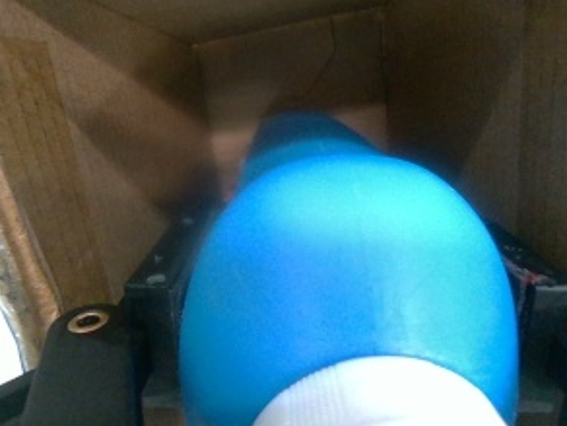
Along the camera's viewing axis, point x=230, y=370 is 6.2 centimetres out.
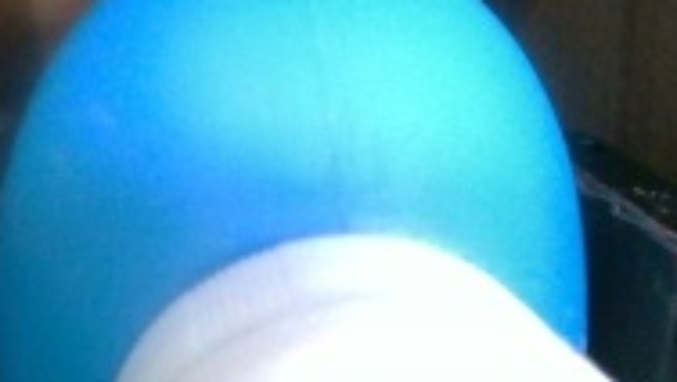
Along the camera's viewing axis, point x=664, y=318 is 8.2 centimetres out.
